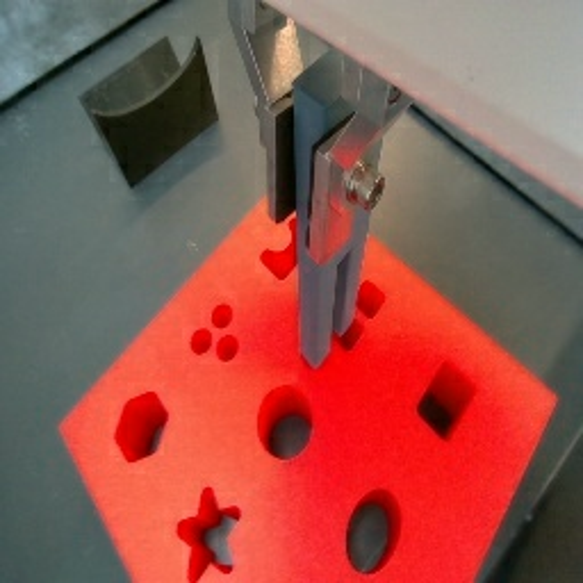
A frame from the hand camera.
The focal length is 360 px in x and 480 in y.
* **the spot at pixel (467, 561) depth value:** 7.4 inches.
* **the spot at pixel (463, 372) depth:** 8.9 inches.
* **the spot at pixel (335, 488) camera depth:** 8.2 inches.
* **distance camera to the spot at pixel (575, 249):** 12.1 inches.
